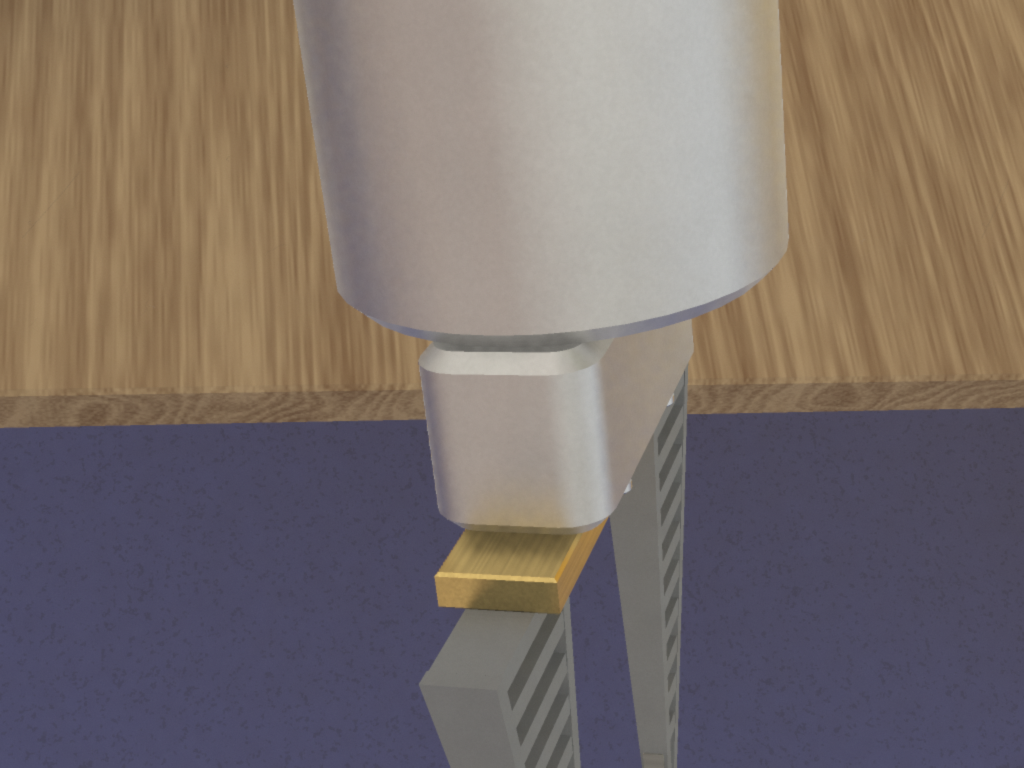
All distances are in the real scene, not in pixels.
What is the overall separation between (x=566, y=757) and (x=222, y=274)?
1.419ft

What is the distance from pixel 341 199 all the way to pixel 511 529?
2.18 inches

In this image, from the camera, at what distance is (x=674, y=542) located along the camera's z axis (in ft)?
1.132

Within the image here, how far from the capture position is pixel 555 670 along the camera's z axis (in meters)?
0.260

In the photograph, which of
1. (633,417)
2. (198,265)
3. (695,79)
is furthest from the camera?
(198,265)

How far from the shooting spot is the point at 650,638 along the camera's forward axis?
0.337 m

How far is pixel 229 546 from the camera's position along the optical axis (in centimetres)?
138.9

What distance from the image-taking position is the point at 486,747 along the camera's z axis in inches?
9.35

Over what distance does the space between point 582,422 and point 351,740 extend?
1125 millimetres

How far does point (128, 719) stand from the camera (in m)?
1.309

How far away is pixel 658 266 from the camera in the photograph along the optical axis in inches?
9.47

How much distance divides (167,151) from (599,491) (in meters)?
0.481

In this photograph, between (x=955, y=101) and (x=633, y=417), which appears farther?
(x=955, y=101)

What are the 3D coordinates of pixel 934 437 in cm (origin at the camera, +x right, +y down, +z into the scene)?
(38.5, 4.9, 154.7)

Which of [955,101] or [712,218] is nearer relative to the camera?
[712,218]

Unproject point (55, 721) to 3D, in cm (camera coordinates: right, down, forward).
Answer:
(-34.9, 25.8, 129.9)

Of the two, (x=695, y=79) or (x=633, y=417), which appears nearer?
(x=695, y=79)

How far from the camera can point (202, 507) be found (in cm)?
140.2

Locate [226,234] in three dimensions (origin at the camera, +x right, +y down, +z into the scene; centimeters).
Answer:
(-11.4, -6.0, 67.9)

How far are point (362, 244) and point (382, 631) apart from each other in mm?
1148

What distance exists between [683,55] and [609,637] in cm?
120.0

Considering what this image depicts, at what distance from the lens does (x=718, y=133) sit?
24.0cm

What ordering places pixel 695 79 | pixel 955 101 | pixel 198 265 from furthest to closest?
pixel 955 101 → pixel 198 265 → pixel 695 79
